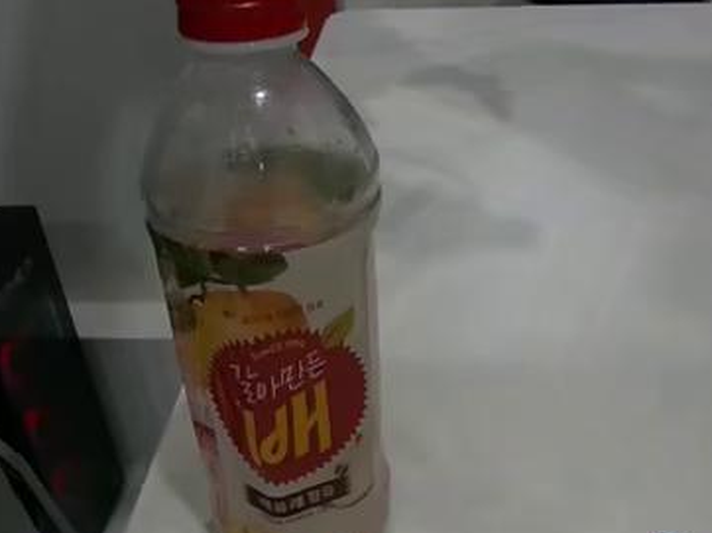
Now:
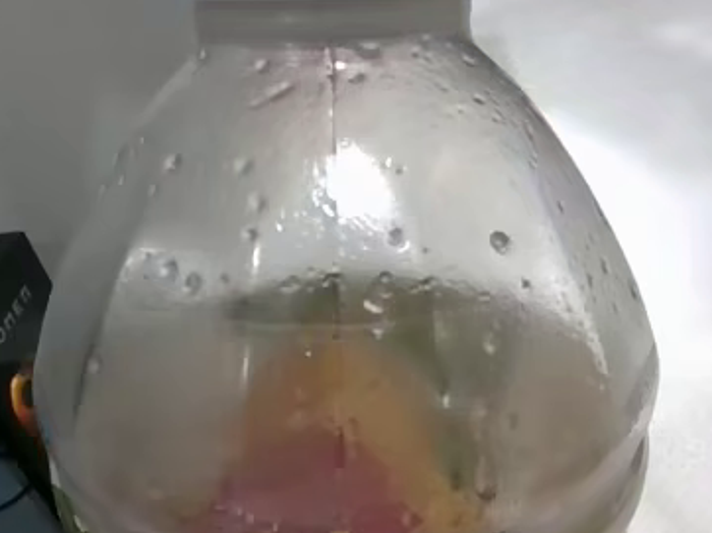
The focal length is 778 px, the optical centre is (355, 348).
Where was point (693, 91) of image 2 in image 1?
[657, 133]
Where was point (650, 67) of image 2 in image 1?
[624, 112]
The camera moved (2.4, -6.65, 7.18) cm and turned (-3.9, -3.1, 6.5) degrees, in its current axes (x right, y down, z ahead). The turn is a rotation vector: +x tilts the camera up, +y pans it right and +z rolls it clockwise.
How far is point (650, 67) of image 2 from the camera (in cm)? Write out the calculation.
Match in image 1: (624, 112)
Lens distortion: small
With the camera's turn undone = (624, 112) rotated by (3.9, 3.1, -6.5) degrees = (646, 15)
Disparity in y = 15 - 67 = -52 px
Pixels from centre = 15 - 348 = -333 px
Depth = (focal length · move down - pixels from centre · move ahead) / disparity = (778 · (-6.65) - (-333) · 7.18) / (-52) = (-5173.7 - (-2390.94)) / (-52) = -2782.76 / (-52) = 53.5 cm
